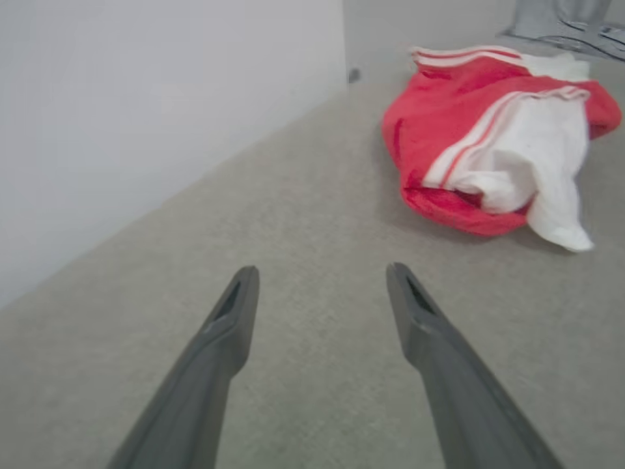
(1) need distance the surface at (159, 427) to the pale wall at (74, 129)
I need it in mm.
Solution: approx. 430 mm
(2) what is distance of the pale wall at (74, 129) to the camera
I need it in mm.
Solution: approx. 371 mm
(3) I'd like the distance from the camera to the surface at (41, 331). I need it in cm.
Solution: approx. 25.0 cm
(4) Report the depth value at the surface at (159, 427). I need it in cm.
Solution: approx. 5.7 cm
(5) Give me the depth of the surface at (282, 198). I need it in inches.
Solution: approx. 11.7 in
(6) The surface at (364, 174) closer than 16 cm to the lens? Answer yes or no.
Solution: no
